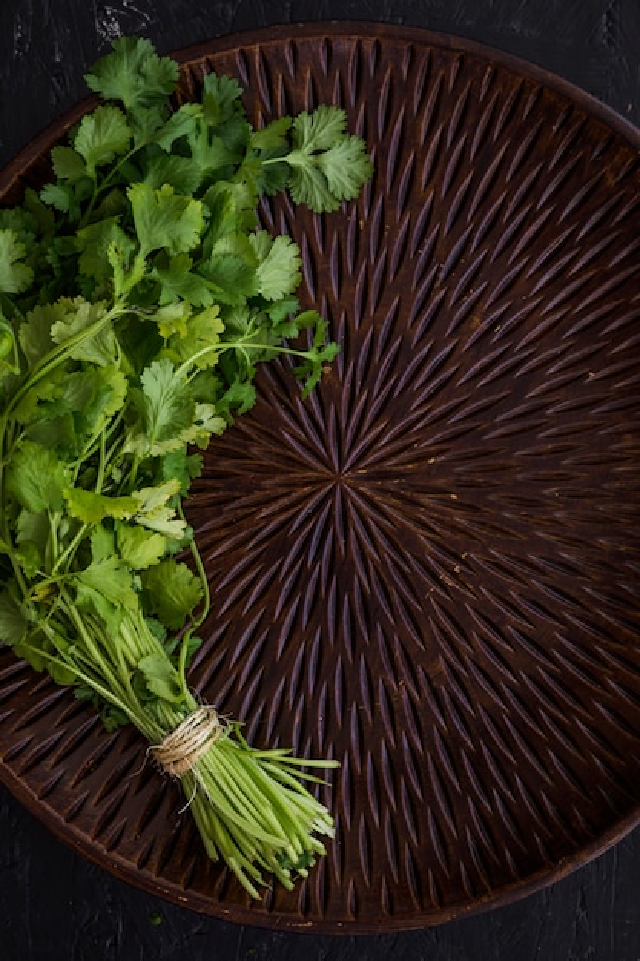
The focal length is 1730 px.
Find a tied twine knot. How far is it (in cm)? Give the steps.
Position in the image: (189, 742)
Opposite edges: (163, 769), (217, 711)
Span in pixels = √((217 − 163)² + (769 − 711)²) = 79 px
Physical span ≈ 2.9 cm
Distance from the camera = focal length × physical span ÷ span in pixels = 1730 × 2.9 ÷ 79 = 63.5 cm
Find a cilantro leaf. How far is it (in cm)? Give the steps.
Position in the image: (134, 74)
Opposite edges: (86, 74), (177, 79)
Span in pixels = √((177 − 86)² + (79 − 74)²) = 91 px
Physical span ≈ 3.3 cm
Distance from the camera = focal length × physical span ÷ span in pixels = 1730 × 3.3 ÷ 91 = 62.7 cm
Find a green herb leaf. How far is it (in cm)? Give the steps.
Position in the image: (171, 591)
Opposite edges: (163, 561), (180, 627)
Span in pixels = √((180 − 163)² + (627 − 561)²) = 68 px
Physical span ≈ 2.5 cm
Distance from the camera = focal length × physical span ÷ span in pixels = 1730 × 2.5 ÷ 68 = 63.6 cm
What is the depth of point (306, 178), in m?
0.649
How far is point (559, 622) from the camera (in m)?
0.666
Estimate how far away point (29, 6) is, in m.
0.719
